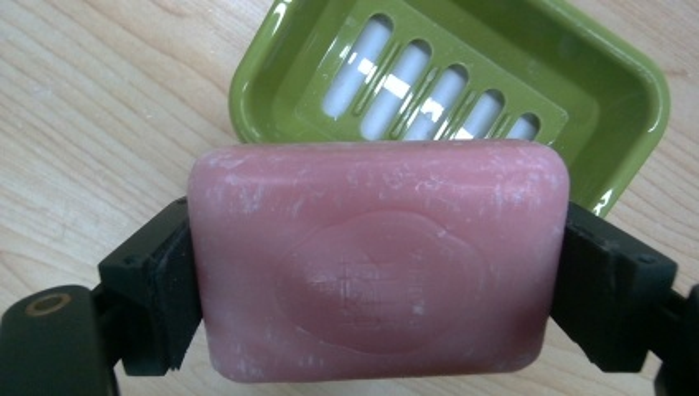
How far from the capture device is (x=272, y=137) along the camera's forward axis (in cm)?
12.0

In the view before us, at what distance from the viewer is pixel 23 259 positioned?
0.511 ft

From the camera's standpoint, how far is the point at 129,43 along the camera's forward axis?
14.1 cm

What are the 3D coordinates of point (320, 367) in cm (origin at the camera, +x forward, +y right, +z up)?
(7.6, -0.6, -3.6)

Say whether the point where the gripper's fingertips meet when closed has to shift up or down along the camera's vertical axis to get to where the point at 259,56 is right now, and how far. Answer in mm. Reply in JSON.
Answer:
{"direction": "up", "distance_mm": 51}

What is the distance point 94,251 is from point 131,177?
38 mm

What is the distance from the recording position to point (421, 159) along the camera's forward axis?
0.217 feet

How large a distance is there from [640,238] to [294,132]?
6.16 inches

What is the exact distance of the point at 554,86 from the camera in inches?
5.28

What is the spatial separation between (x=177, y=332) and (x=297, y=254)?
0.091 feet

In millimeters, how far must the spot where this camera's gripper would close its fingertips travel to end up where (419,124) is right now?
52

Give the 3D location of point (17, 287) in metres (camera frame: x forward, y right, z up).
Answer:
(0.158, -0.147, -0.039)

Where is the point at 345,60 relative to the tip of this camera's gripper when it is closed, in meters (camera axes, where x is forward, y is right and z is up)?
(0.025, -0.010, 0.062)

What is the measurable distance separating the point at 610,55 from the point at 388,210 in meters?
0.099

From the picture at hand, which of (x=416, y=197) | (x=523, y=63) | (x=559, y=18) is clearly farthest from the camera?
(x=523, y=63)

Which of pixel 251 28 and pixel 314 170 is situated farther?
pixel 251 28

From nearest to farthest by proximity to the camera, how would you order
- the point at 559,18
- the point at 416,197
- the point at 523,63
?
the point at 416,197
the point at 559,18
the point at 523,63

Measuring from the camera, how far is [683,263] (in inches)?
6.23

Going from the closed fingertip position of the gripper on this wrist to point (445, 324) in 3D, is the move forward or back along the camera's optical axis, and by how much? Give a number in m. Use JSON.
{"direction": "back", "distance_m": 0.039}

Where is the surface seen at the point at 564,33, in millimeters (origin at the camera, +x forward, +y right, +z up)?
(111, 68, 52)

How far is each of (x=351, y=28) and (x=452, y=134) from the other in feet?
0.185

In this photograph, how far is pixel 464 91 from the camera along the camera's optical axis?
14.0 centimetres

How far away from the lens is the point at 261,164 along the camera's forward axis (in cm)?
6.7

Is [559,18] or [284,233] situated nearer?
[284,233]

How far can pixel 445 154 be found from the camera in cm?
6.7

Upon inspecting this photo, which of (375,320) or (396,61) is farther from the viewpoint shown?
(396,61)

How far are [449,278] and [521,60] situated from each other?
10.1 centimetres
